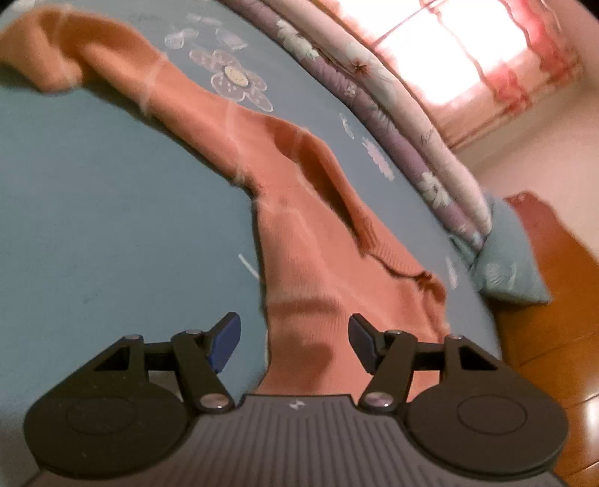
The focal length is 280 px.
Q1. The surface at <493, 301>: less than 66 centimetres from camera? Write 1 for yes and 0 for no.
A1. 0

